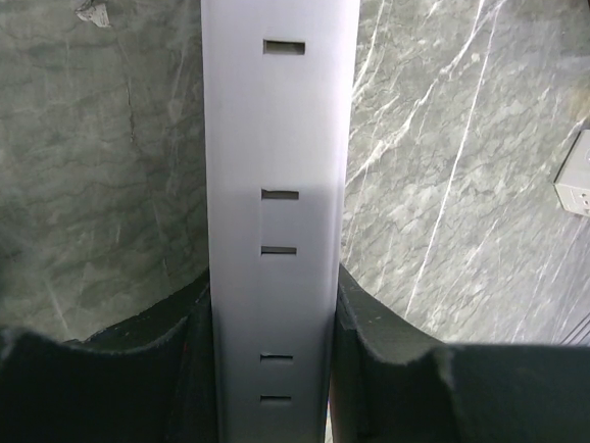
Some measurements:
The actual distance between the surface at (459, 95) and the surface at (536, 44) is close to 9.0 centimeters.
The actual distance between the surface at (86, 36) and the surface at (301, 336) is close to 10.4 centimeters.
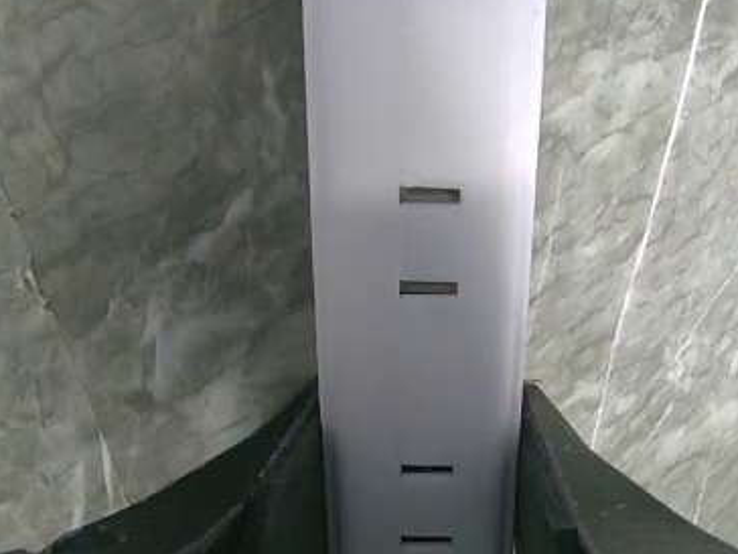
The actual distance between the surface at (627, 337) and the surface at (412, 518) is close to 14.8 centimeters.
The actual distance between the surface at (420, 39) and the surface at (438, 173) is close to 1.7 centimeters.
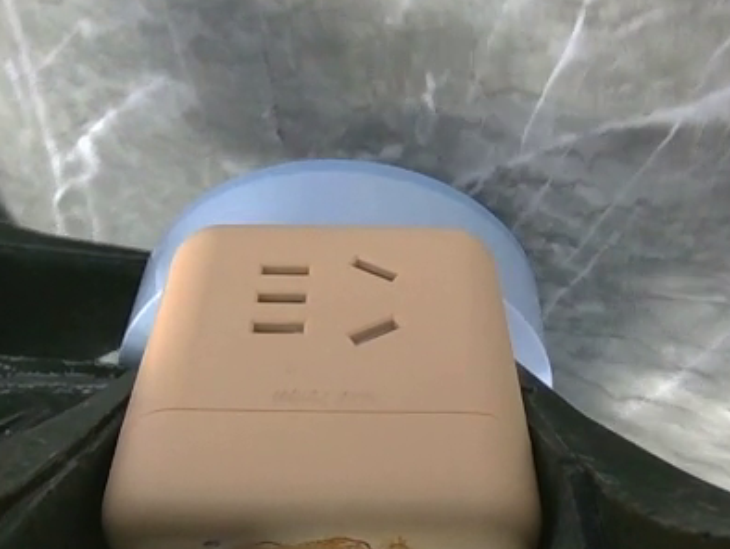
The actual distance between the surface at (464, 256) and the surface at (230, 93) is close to 12.2 centimeters.
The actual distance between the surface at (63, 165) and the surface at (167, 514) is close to 27.0 centimeters.
